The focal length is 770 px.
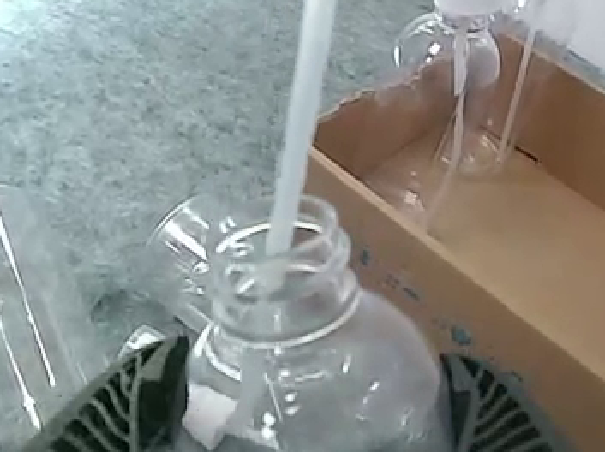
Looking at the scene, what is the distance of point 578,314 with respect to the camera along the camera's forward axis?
333 mm

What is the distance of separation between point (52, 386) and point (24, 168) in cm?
10.9

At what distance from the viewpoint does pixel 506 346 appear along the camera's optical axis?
0.259 meters

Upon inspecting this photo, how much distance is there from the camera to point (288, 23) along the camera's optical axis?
0.454 metres

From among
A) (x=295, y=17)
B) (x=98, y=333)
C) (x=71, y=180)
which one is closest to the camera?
(x=98, y=333)

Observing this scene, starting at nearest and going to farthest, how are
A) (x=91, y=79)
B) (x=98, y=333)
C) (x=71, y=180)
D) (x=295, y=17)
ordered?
(x=98, y=333)
(x=71, y=180)
(x=91, y=79)
(x=295, y=17)

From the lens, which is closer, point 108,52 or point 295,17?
point 108,52

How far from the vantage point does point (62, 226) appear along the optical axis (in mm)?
309

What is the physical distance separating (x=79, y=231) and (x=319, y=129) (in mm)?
103

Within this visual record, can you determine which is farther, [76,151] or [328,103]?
[328,103]

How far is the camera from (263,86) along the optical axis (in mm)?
405

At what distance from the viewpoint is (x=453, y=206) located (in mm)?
366

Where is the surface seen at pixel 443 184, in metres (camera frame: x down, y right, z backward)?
(-0.020, 0.066, -0.361)

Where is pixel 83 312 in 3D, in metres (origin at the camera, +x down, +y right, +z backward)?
(0.031, -0.079, -0.283)

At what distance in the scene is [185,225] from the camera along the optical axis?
1.052 feet

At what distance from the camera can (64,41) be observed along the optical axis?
1.295ft

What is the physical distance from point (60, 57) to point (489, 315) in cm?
25.0

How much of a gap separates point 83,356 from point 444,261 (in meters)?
0.129

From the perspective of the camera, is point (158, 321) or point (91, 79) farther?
point (91, 79)

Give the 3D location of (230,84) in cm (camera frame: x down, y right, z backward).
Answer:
(-7.3, -3.7, -39.8)

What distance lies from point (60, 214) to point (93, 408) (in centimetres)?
22.0

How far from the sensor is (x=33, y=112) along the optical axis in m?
0.354

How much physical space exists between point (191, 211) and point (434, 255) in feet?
0.370
